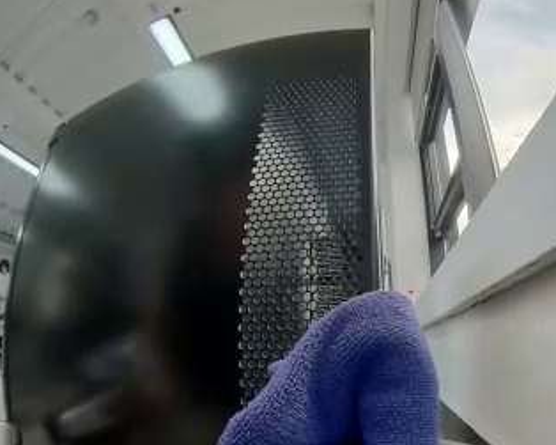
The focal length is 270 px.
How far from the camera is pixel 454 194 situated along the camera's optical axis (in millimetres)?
1308

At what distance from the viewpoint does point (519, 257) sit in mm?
161

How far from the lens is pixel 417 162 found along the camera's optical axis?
2.073 m

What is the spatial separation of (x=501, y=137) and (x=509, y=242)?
103.1 cm

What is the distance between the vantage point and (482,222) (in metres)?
0.247

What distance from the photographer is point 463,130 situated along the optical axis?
0.977 m

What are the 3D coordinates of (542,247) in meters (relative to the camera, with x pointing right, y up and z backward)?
(0.181, -0.004, -0.127)

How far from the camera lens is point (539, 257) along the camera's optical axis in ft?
0.438

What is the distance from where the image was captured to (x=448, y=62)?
119.8 centimetres

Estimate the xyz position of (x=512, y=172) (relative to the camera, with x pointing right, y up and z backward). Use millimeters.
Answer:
(193, 59, -178)

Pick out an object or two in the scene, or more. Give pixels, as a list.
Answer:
- honeycomb-hole grille (303,206)
- bright blue terry cloth (365,399)

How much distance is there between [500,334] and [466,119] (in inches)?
43.63

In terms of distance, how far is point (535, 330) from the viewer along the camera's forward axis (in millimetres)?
153
